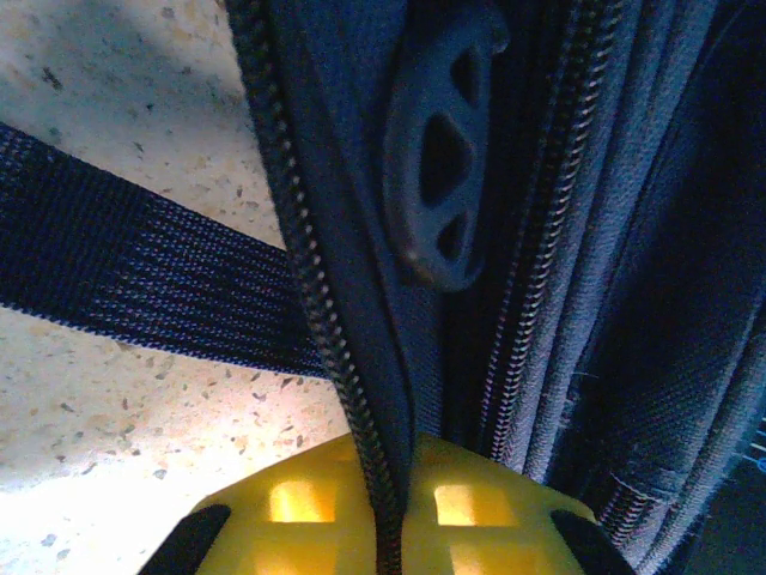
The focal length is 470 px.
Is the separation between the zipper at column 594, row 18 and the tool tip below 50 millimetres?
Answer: no
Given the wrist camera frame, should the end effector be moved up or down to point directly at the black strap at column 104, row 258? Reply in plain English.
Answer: Up, as the camera sees it.
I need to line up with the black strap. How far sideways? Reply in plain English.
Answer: I'd say 47 millimetres left.
